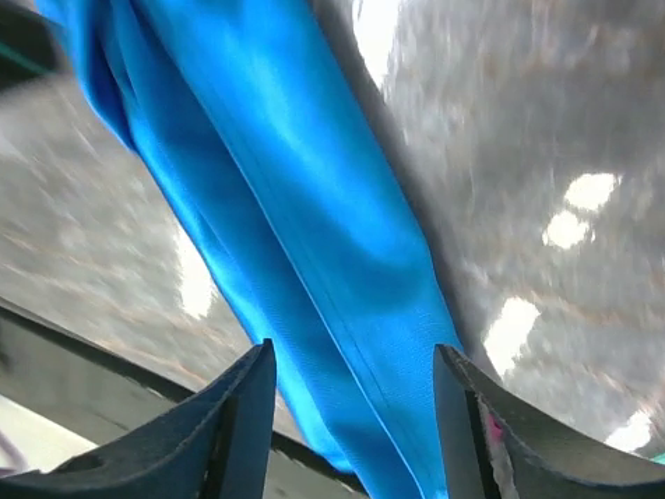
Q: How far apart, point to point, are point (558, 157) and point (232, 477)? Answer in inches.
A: They're about 4.8 inches apart.
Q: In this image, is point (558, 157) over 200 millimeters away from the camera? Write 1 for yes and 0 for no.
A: 0
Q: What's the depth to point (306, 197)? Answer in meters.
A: Maybe 0.176 meters.
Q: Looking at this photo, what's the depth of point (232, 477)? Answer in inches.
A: It's about 3.8 inches away.
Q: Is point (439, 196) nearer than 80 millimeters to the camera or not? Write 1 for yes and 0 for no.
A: 0
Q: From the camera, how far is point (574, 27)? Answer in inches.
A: Depth: 5.3 inches.
